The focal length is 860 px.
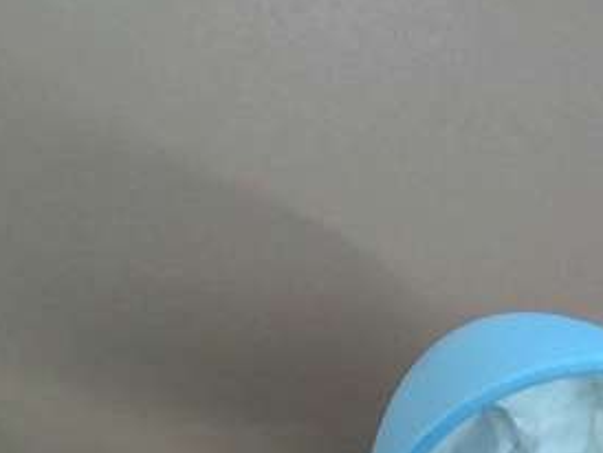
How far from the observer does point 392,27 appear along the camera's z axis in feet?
0.901

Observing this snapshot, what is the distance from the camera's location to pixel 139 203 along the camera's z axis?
0.286 metres

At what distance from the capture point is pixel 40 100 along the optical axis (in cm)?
28.5

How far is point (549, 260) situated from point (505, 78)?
2.46 inches

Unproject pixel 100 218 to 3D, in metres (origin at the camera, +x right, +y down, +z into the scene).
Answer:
(-0.064, -0.003, 0.288)

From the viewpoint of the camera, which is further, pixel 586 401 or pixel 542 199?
pixel 542 199

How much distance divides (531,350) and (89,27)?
0.200m

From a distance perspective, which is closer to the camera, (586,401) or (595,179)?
(586,401)

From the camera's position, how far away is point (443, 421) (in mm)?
123

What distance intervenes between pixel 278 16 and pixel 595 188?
118 mm

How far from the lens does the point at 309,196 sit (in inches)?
11.09

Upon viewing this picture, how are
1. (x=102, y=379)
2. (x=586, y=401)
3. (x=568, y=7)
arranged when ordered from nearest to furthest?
1. (x=586, y=401)
2. (x=568, y=7)
3. (x=102, y=379)

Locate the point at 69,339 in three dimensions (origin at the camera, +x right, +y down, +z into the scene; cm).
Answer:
(-7.4, 3.7, 29.2)

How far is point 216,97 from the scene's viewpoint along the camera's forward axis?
28.1 centimetres

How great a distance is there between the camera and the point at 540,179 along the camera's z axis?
27.5 cm

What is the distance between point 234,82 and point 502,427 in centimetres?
16.8

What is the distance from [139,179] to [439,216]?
3.86 inches

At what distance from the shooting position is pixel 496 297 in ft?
0.918

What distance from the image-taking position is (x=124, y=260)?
288mm

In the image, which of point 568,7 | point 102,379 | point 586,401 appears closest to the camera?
point 586,401

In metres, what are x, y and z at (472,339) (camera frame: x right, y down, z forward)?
(0.032, 0.021, 0.157)
